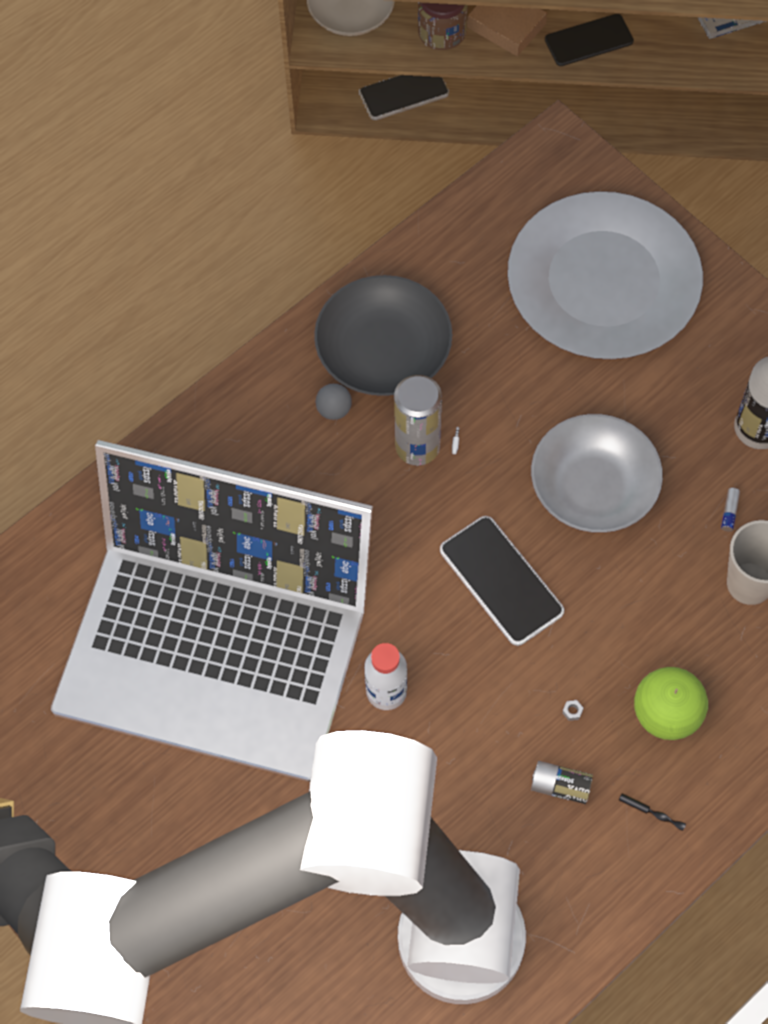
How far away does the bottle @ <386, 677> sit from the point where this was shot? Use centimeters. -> About 195 centimetres.
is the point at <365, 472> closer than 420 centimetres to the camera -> Yep.
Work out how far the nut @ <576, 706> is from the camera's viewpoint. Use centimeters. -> About 203 centimetres.
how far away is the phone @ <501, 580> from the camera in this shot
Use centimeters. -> About 209 centimetres.
